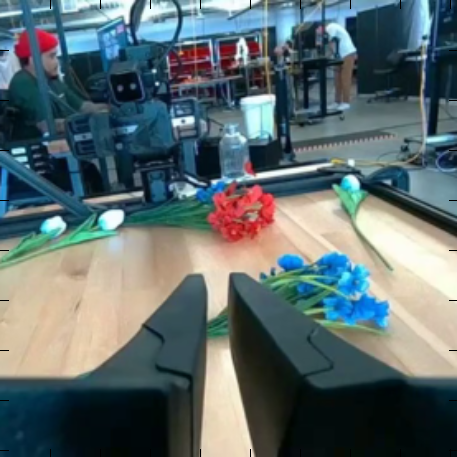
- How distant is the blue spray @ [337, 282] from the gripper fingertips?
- Roughly 319 mm
